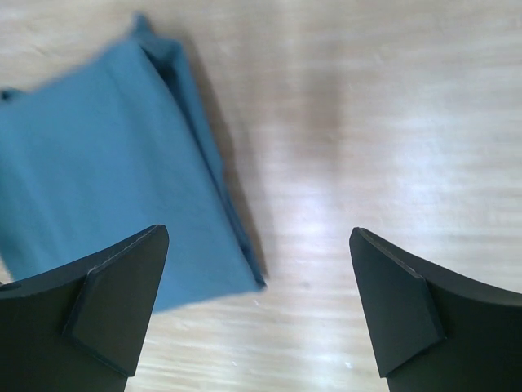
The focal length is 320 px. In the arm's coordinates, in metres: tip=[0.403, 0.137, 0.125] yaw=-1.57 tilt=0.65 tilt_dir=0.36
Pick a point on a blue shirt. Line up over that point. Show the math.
Blue shirt: pixel (257, 281)
Spot straight below the gripper: (292, 184)
Gap right in the image ≈ -0.025 m
Gap up in the image ≈ -0.082 m
Image right, in the arm's axes = (cos(yaw), sin(yaw)) = (cos(-1.57), sin(-1.57)) = (0.001, -1.000)
Image up, in the arm's axes = (-sin(yaw), cos(yaw)) = (1.000, 0.001)
Move = gap right * image right + gap up * image up = -0.025 * (0.001, -1.000) + (-0.082) * (1.000, 0.001) = (-0.082, 0.025) m
Target = tip + move = (0.403, 0.137) + (-0.082, 0.025) = (0.321, 0.162) m
Length of the move = sqrt((-0.082)^2 + 0.025^2) = 0.086 m
Already lined up (within 0.02 m)? 0.086 >= 0.02, so no
